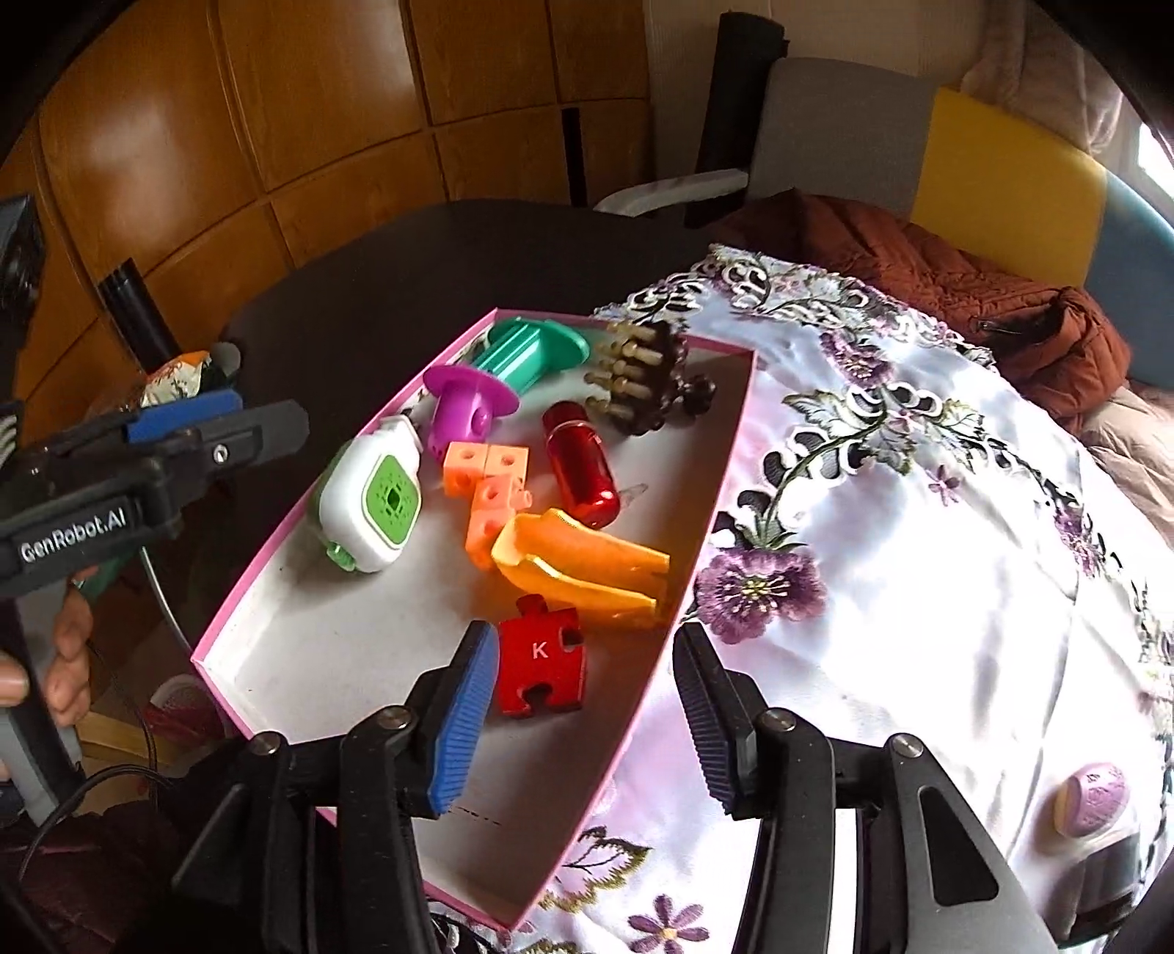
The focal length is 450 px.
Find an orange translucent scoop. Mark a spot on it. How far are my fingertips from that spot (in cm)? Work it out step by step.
Where the fingertips would meet: at (587, 637), depth ≈ 12.9 cm
Orange translucent scoop: at (601, 574), depth ≈ 17.4 cm
Forward = object depth − fingertip depth = 17.4 − 12.9 = 4.5 cm
Right of the fingertips ≈ 0.6 cm
Down from the fingertips ≈ -1.3 cm
Distance = √(forward² + right² + down²) = √(4.5² + 0.6² + (-1.3)²) = 4.7 cm
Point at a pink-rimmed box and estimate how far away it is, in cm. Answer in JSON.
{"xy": [307, 647], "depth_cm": 18.2}
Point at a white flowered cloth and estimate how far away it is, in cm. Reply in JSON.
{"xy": [919, 558], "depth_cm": 18.3}
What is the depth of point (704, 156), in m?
0.841
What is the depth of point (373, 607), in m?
0.193
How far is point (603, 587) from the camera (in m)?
0.158
